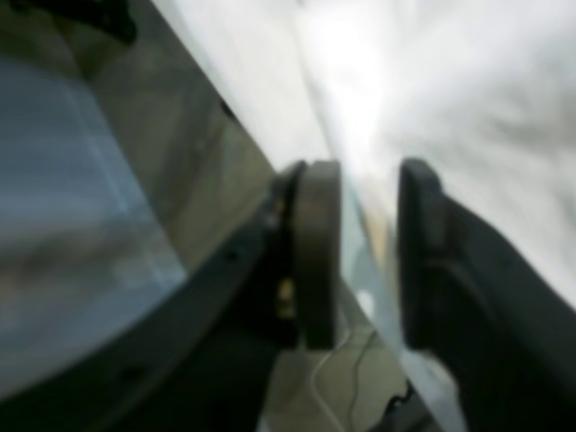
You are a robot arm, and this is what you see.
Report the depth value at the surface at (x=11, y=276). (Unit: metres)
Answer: Maybe 1.401m.
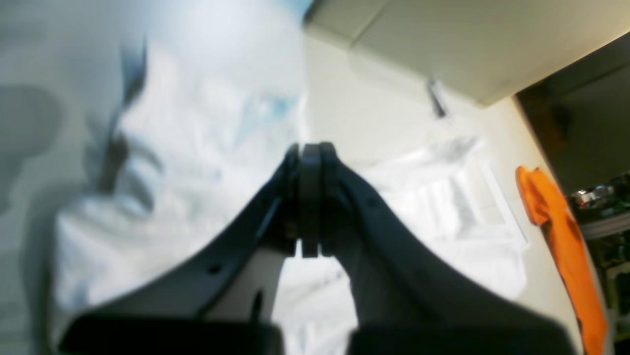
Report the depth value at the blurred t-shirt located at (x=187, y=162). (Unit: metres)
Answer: Maybe 0.233m.
